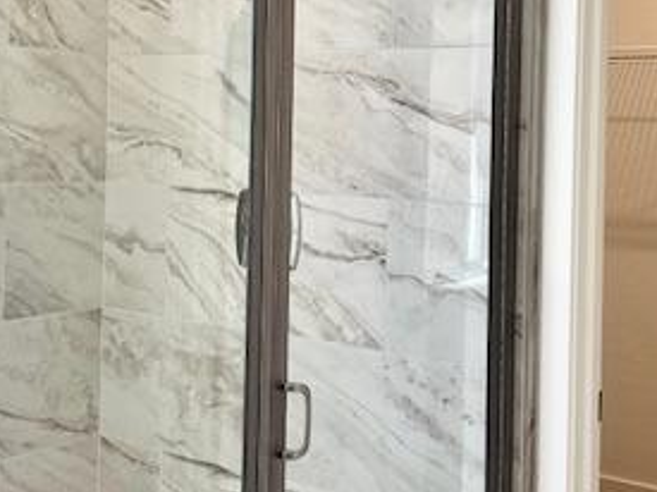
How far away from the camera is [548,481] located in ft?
7.29

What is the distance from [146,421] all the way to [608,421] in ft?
9.12

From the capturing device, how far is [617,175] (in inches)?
169

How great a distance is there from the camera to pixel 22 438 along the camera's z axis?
2037mm

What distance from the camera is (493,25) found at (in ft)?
7.06

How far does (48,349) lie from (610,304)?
111 inches

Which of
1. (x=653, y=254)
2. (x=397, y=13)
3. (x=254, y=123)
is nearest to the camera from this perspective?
(x=254, y=123)

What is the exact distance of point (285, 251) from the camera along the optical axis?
178 cm

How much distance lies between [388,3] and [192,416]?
79 cm

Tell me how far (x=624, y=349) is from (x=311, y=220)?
2.73 m

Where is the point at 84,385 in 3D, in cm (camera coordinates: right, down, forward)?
(-42, 24, 204)

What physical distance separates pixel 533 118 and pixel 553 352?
0.44m

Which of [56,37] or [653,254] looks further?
[653,254]

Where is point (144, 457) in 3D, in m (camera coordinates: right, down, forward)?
(-0.32, 0.37, 2.09)

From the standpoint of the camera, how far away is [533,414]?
2219 millimetres

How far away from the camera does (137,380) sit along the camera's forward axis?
81.3 inches

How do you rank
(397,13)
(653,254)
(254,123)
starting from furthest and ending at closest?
(653,254) → (397,13) → (254,123)

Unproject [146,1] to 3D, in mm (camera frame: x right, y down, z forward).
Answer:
(-315, -424, 1985)

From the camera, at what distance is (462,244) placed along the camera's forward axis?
2180 mm

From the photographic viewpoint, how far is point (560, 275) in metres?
2.18

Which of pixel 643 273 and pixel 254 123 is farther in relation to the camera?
pixel 643 273

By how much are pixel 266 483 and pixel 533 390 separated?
2.09 feet

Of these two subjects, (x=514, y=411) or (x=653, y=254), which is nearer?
(x=514, y=411)
